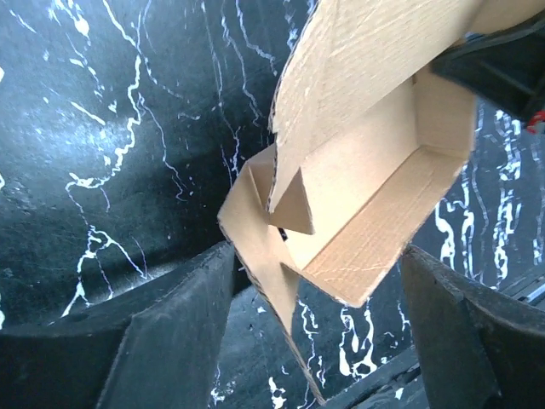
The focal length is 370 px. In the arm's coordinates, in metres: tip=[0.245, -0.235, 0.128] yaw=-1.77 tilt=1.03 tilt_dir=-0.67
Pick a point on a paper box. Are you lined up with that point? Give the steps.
Paper box: pixel (351, 179)
Spot straight below the gripper: (215, 235)
Offset right in the image: about 0.100 m
Offset up in the image: about 0.040 m
Image right, in the arm's axes = (cos(yaw), sin(yaw)) = (cos(-1.77), sin(-1.77)) = (-0.198, -0.980)
Image up, in the arm's axes = (-sin(yaw), cos(yaw)) = (0.980, -0.198)
Move = offset right * image right + offset up * image up = 0.100 * (-0.198, -0.980) + 0.040 * (0.980, -0.198) = (0.019, -0.106) m
New position = tip + move = (0.245, -0.235) + (0.019, -0.106) = (0.264, -0.341) m
Length of the move = sqrt(0.019^2 + (-0.106)^2) = 0.108 m
Lined up (within 0.02 m)? 0.108 >= 0.02, so no
